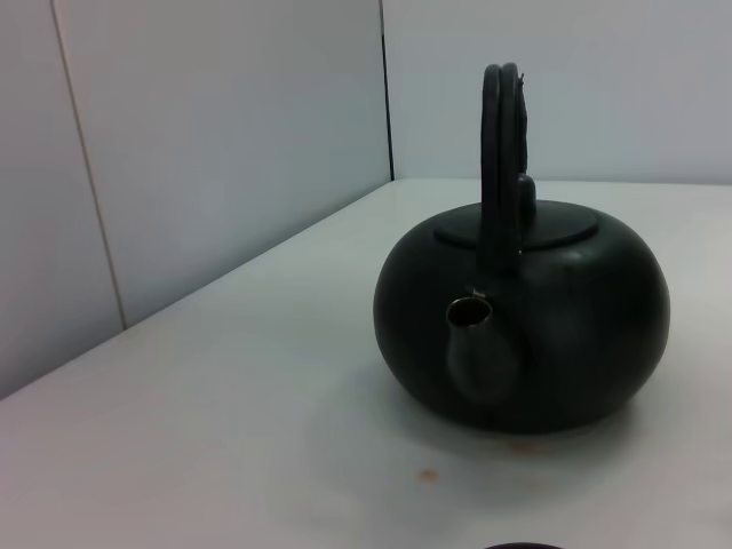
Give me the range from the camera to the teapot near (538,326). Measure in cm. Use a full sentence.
Measured from the camera, the teapot near (538,326) is 27.8 cm away.
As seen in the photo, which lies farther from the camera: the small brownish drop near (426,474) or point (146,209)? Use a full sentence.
Seen from the camera, of the small brownish drop near (426,474) and point (146,209) the further one is point (146,209).
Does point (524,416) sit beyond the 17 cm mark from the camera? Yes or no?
yes
